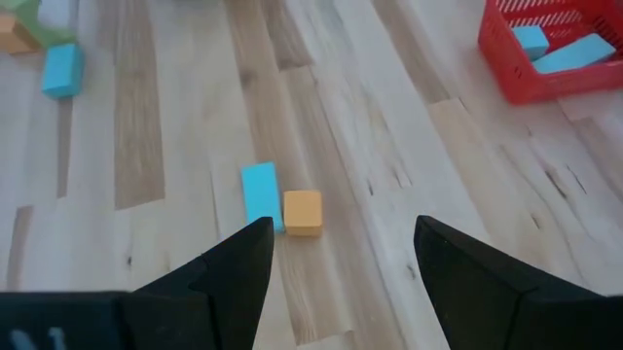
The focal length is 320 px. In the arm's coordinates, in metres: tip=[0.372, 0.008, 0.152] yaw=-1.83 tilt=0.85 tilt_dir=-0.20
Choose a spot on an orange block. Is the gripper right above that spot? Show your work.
Orange block: at (302, 200)
Spot straight below the gripper: (342, 293)
Gap right in the image ≈ -0.030 m
Gap up in the image ≈ 0.065 m
Image right, in the arm's axes = (cos(yaw), sin(yaw)) = (cos(-1.83), sin(-1.83)) = (-0.256, -0.967)
Image up, in the arm's axes = (-sin(yaw), cos(yaw)) = (0.967, -0.256)
Move = gap right · image right + gap up · image up = -0.030 · (-0.256, -0.967) + 0.065 · (0.967, -0.256) = (0.071, 0.012) m
New position = tip + move = (0.372, 0.008) + (0.071, 0.012) = (0.443, 0.020) m
Length of the move = √(0.071² + 0.012²) = 0.072 m
Lined up (within 0.02 m)? 0.072 ≥ 0.02, so no
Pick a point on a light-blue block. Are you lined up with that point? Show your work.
Light-blue block: at (260, 188)
Spot straight below the gripper: (342, 293)
Gap right in the image ≈ -0.066 m
Gap up in the image ≈ 0.083 m
Image right, in the arm's axes = (cos(yaw), sin(yaw)) = (cos(-1.83), sin(-1.83)) = (-0.256, -0.967)
Image up, in the arm's axes = (-sin(yaw), cos(yaw)) = (0.967, -0.256)
Move = gap right · image right + gap up · image up = -0.066 · (-0.256, -0.967) + 0.083 · (0.967, -0.256) = (0.097, 0.043) m
New position = tip + move = (0.372, 0.008) + (0.097, 0.043) = (0.469, 0.051) m
Length of the move = √(0.097² + 0.043²) = 0.106 m
Lined up (within 0.02 m)? 0.106 ≥ 0.02, so no
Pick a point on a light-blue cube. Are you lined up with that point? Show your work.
Light-blue cube: at (61, 86)
Spot straight below the gripper: (342, 293)
Gap right in the image ≈ -0.282 m
Gap up in the image ≈ 0.198 m
Image right, in the arm's axes = (cos(yaw), sin(yaw)) = (cos(-1.83), sin(-1.83)) = (-0.256, -0.967)
Image up, in the arm's axes = (-sin(yaw), cos(yaw)) = (0.967, -0.256)
Move = gap right · image right + gap up · image up = -0.282 · (-0.256, -0.967) + 0.198 · (0.967, -0.256) = (0.264, 0.222) m
New position = tip + move = (0.372, 0.008) + (0.264, 0.222) = (0.636, 0.230) m
Length of the move = √(0.264² + 0.222²) = 0.345 m
Lined up (within 0.02 m)? 0.345 ≥ 0.02, so no
